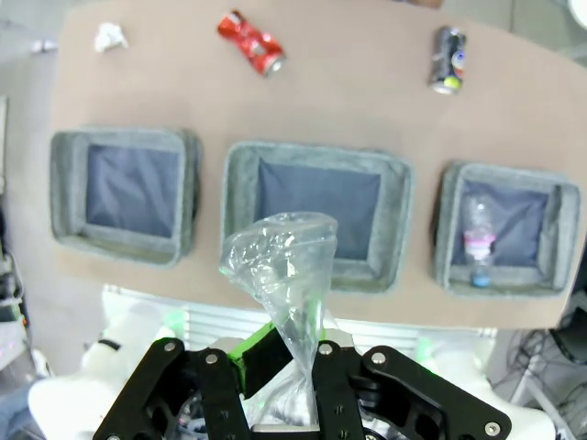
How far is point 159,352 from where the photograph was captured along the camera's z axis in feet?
0.347

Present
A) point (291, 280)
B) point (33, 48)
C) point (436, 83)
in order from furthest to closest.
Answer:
1. point (33, 48)
2. point (436, 83)
3. point (291, 280)

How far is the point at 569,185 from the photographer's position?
462 millimetres

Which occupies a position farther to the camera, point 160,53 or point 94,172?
point 94,172

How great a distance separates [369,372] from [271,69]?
51.7 centimetres

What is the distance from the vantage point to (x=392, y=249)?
0.536m

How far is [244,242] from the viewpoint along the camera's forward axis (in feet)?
0.479

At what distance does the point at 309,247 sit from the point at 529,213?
1.997ft

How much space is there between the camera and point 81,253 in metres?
0.627

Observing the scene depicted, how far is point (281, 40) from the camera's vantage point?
0.510 m

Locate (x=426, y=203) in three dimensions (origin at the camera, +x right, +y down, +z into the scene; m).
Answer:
(0.240, -0.045, 0.559)

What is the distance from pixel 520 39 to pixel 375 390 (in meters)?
0.701

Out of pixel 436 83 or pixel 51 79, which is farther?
pixel 51 79

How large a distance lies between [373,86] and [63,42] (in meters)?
0.651

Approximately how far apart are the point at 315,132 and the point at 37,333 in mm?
2462

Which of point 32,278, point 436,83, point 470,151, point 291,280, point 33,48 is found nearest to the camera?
point 291,280

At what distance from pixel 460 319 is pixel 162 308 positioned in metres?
0.693

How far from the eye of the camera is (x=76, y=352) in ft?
6.031

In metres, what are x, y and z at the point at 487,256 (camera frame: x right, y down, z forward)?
(0.346, 0.049, 0.521)

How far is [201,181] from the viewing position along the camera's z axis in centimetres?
57.6

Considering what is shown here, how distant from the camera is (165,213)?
0.587 metres

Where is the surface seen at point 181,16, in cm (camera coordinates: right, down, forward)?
(-20.0, -38.6, 50.6)

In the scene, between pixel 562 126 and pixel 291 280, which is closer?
pixel 291 280
